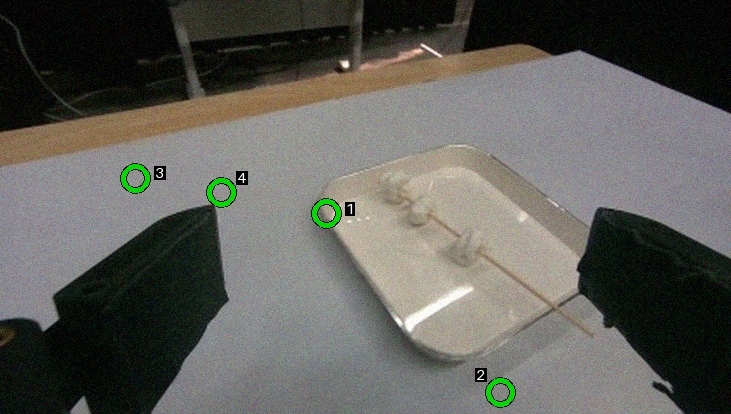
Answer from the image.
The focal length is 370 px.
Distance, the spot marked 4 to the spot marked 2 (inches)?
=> 8.7
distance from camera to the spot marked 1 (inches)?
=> 9.9
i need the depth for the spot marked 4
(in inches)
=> 10.9
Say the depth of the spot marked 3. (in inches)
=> 11.1
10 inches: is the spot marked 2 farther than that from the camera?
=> no
